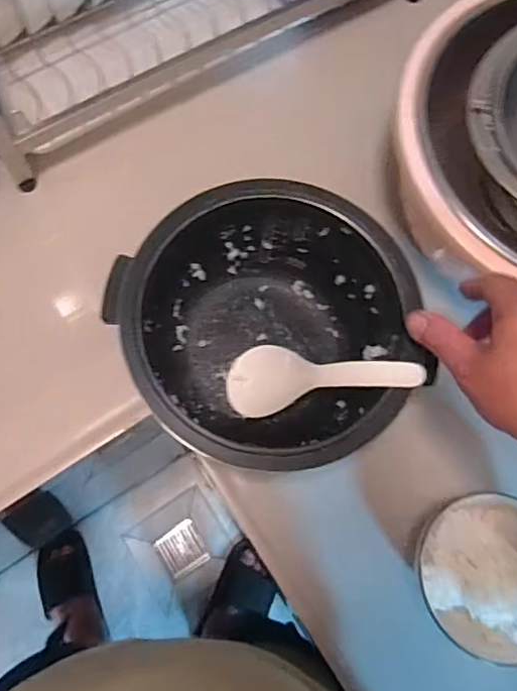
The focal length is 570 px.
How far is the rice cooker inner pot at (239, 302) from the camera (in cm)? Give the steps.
Edge pixels: (101, 306), (422, 306)
Physical size ≈ 28.3 cm
Size in the image = 422 - 101 = 321 px
Depth = focal length · physical size / size in the image = 570 · 28.3 / 321 = 50.3 cm
